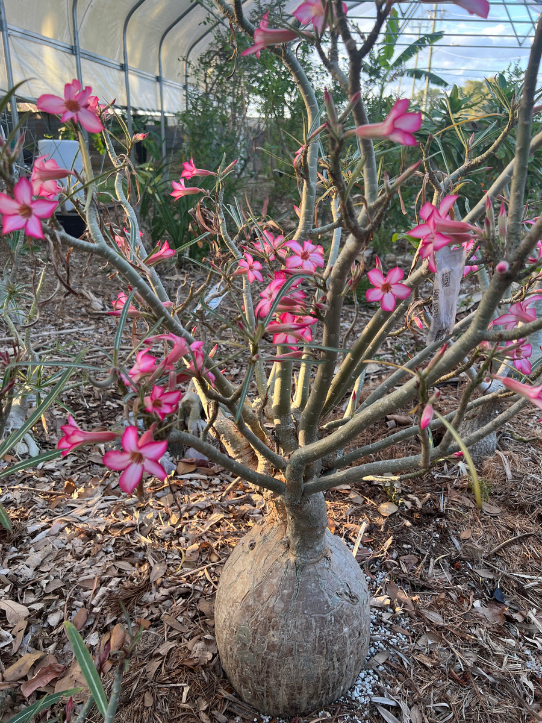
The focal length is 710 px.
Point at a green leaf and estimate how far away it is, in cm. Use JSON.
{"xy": [87, 667], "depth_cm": 88.0}
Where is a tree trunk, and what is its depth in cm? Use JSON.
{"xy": [292, 613], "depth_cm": 118.7}
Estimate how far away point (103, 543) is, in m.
1.620
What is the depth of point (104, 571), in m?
1.535
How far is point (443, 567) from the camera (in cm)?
159.6
